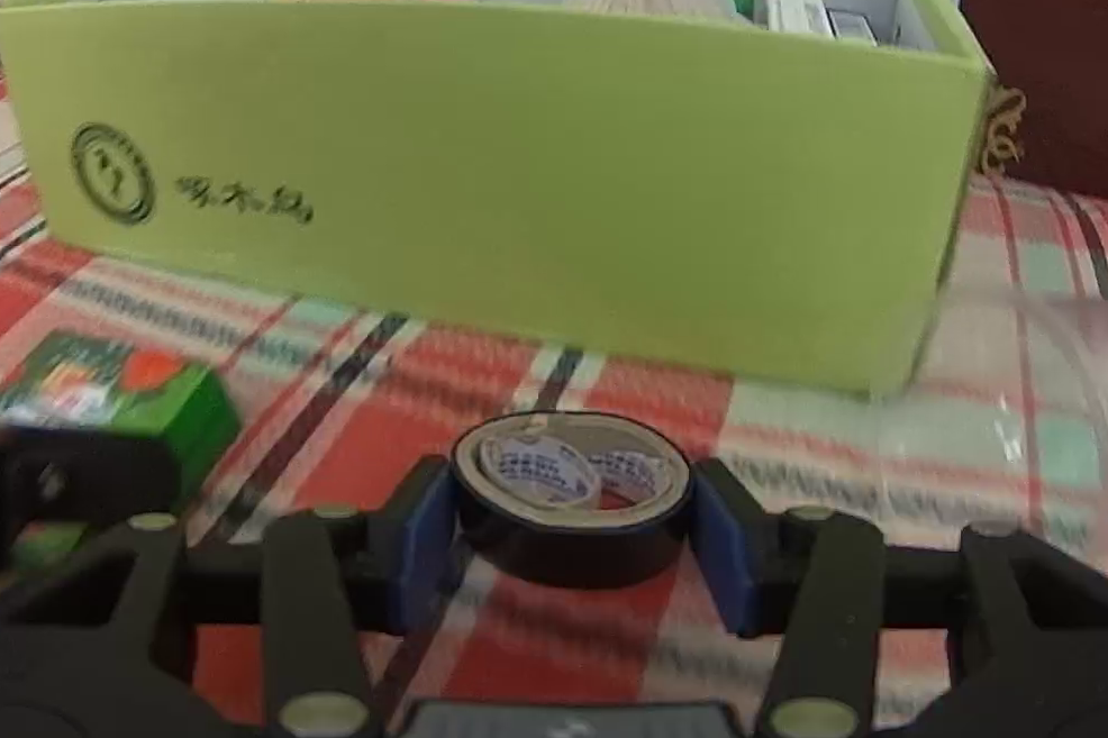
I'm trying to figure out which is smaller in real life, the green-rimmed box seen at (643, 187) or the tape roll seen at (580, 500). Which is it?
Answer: The tape roll.
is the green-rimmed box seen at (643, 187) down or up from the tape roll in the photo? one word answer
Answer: Up.
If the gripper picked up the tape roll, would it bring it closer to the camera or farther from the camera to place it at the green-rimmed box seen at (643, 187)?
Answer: Farther.
